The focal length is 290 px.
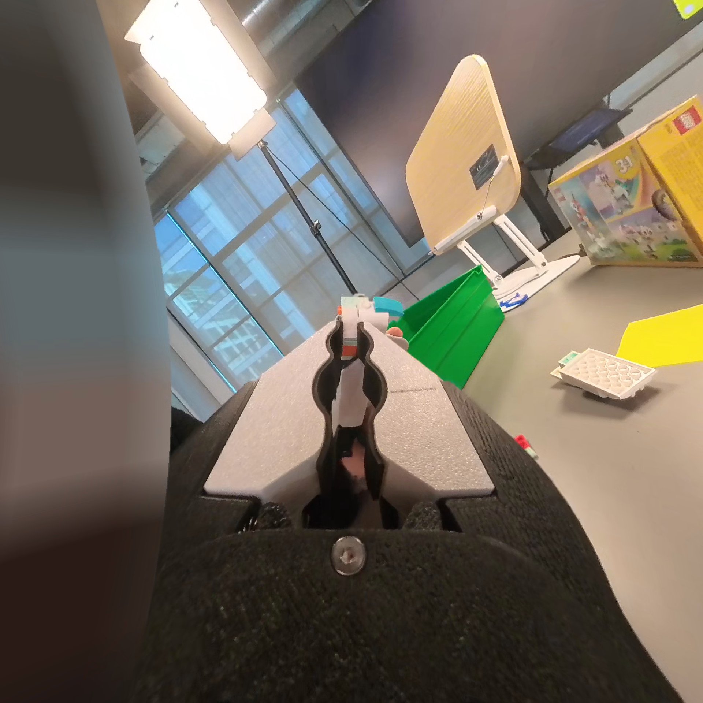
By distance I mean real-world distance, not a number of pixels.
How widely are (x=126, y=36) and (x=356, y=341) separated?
1.148 metres

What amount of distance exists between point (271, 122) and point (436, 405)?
115.7cm

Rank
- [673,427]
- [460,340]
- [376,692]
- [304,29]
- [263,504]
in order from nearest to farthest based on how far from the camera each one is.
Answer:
[376,692], [263,504], [673,427], [460,340], [304,29]

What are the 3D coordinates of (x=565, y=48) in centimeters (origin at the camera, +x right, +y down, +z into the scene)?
(95.3, -134.7, 131.1)

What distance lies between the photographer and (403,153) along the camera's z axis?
146.4cm

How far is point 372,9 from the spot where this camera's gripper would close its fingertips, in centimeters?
194.1

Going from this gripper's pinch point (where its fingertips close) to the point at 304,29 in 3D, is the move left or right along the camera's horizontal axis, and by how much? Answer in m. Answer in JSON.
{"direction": "left", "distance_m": 0.392}

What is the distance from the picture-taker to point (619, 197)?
321 mm

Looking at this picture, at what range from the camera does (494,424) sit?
80 millimetres

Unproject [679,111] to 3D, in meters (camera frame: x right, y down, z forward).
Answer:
(0.277, -0.203, 0.249)

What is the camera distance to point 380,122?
1440 mm

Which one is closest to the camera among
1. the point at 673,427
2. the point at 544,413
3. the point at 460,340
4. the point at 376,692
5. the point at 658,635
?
the point at 376,692

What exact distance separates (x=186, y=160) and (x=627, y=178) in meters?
3.544

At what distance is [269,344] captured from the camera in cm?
326.0

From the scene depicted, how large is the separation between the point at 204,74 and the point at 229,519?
122.4 cm

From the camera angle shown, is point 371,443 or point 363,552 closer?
point 363,552

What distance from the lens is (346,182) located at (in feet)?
9.445

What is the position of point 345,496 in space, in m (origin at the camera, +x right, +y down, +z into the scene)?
(-0.006, 0.143, 0.292)

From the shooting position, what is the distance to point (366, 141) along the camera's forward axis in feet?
4.796

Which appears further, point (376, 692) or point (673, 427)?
point (673, 427)

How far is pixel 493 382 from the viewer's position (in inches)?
14.23

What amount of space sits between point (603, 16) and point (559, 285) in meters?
1.726

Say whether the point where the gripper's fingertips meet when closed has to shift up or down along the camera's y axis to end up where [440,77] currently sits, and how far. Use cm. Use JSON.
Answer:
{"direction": "up", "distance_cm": 126.9}

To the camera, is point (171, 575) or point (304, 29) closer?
point (171, 575)

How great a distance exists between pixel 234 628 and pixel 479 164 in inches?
24.56

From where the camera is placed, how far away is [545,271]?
22.06 inches

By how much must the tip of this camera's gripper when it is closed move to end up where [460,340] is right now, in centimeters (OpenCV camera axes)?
(15.6, -0.2, 26.7)
